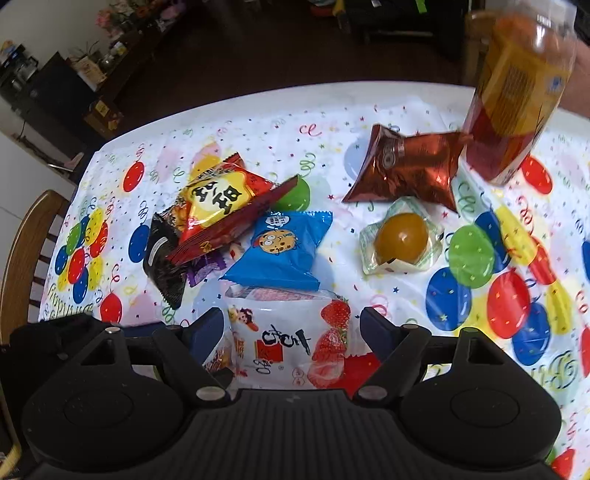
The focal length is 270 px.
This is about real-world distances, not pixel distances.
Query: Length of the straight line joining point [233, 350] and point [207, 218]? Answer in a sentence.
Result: That's roughly 93 mm.
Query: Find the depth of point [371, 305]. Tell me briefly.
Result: 200 mm.
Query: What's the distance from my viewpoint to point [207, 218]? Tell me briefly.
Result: Roughly 191 mm from the viewpoint.
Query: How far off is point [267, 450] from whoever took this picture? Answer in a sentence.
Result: Point [267, 450] sits about 40 mm away.
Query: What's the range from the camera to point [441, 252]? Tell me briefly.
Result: Looks like 196 mm.
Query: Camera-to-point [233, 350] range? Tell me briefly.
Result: 171 mm from the camera.
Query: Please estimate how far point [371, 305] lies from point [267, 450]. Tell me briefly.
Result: About 173 mm apart.
